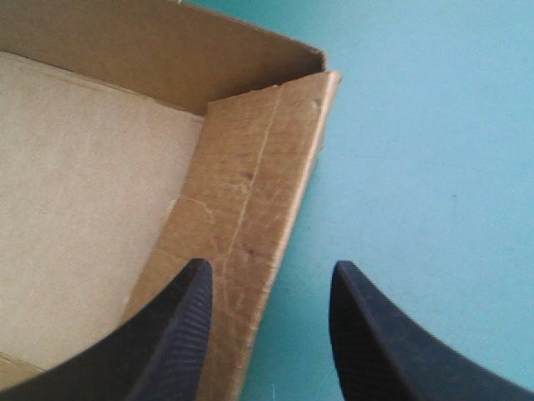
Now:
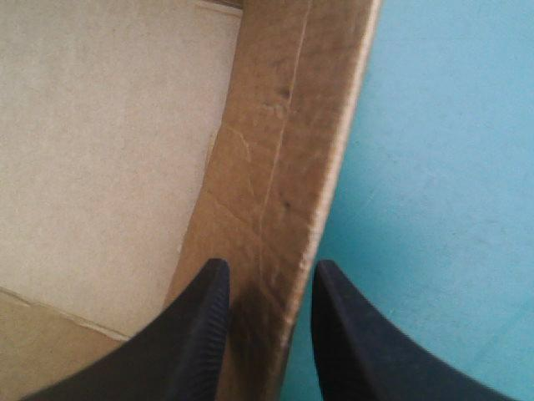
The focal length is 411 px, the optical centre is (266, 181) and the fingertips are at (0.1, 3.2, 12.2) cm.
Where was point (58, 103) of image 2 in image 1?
[68, 184]
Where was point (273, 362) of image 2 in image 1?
[240, 359]
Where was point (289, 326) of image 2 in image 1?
[253, 332]
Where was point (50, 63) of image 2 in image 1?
[67, 153]
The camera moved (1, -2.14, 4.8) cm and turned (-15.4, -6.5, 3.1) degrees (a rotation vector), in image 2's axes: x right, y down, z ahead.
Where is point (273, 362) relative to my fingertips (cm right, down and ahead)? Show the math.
Same point in image 1: (240, 359)
Lens distortion: small
With the camera's turn undone = (240, 359) rotated by (15.4, 6.5, -3.1) degrees = (293, 239)
Disparity in y = 239 - 362 = -123 px
Pixels from centre = 239 - 181 = 58 px
Depth = (focal length · move down - pixels from centre · move ahead) / disparity = (411 · (-2.14) - 58 · 4.8) / (-123) = (-879.54 - 278.4) / (-123) = -1157.94 / (-123) = 9.4 cm
Right of the camera = (x - centre x) · depth / focal length = (273 - 266) · 9.4 / 411 = 0.2 cm
Down from the camera = (y - centre y) · depth / focal length = (362 - 181) · 9.4 / 411 = 4.1 cm
From the fingertips = (right, down, depth) - fingertips = (0.2, 4.1, 9.4) - (0.1, 3.2, 12.2) = (0.1, 0.9, -2.8) cm
Between the fingers? maybe
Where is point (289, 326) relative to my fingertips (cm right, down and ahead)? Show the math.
Same point in image 1: (253, 332)
Lens distortion: small
With the camera's turn undone = (253, 332) rotated by (15.4, 6.5, -3.1) degrees = (304, 215)
Disparity in y = 215 - 326 = -111 px
Pixels from centre = 215 - 181 = 34 px
Depth = (focal length · move down - pixels from centre · move ahead) / disparity = (411 · (-2.14) - 34 · 4.8) / (-111) = (-879.54 - 163.2) / (-111) = -1042.74 / (-111) = 9.4 cm
Right of the camera = (x - centre x) · depth / focal length = (289 - 266) · 9.4 / 411 = 0.5 cm
Down from the camera = (y - centre y) · depth / focal length = (326 - 181) · 9.4 / 411 = 3.3 cm
From the fingertips = (right, down, depth) - fingertips = (0.5, 3.3, 9.4) - (0.1, 3.2, 12.2) = (0.4, 0.1, -2.8) cm
Between the fingers? maybe
